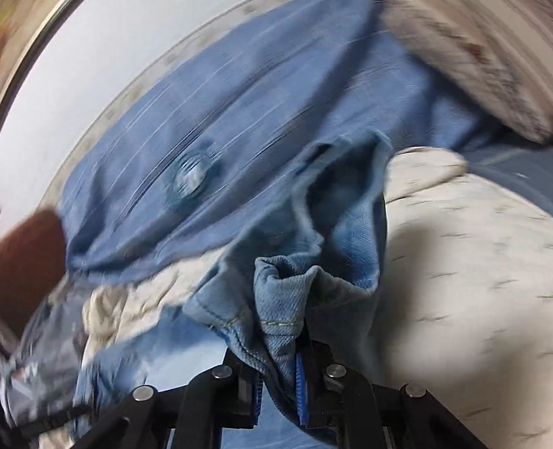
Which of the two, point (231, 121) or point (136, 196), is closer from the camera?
point (231, 121)

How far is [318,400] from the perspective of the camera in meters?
0.061

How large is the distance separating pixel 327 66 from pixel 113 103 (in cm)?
77.4

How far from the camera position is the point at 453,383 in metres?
0.100

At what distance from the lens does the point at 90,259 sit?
0.568 metres

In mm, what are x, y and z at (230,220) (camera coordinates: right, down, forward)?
(-86, -8, 477)

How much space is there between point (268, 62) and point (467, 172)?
39.7 centimetres

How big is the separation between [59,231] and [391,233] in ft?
4.230

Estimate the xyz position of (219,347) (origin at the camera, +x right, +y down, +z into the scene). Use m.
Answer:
(-0.059, 0.125, 0.239)

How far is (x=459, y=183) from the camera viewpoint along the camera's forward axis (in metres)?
0.249

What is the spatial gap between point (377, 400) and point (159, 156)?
58.3 cm

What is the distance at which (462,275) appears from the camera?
15.7 centimetres

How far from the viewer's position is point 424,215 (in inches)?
9.27

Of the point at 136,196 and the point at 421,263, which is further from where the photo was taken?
the point at 136,196

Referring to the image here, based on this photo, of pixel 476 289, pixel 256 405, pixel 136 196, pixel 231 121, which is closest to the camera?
pixel 256 405

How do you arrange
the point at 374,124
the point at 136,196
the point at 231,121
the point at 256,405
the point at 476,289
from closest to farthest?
the point at 256,405
the point at 476,289
the point at 374,124
the point at 231,121
the point at 136,196

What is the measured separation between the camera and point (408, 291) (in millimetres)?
174

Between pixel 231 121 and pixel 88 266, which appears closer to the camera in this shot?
pixel 231 121

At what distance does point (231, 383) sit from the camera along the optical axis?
0.069m

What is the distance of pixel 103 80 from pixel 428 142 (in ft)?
3.369

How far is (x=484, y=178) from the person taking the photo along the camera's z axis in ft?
0.759

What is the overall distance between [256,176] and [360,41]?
1.083 feet

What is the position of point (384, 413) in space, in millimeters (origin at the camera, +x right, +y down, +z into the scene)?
(32, 54, 55)
